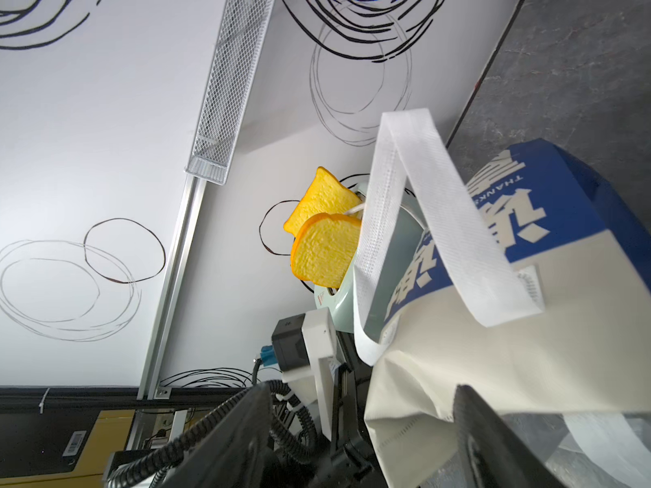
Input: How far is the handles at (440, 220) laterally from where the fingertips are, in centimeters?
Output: 4 right
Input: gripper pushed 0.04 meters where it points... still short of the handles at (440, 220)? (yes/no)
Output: Yes
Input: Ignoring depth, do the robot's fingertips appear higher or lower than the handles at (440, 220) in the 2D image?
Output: Lower
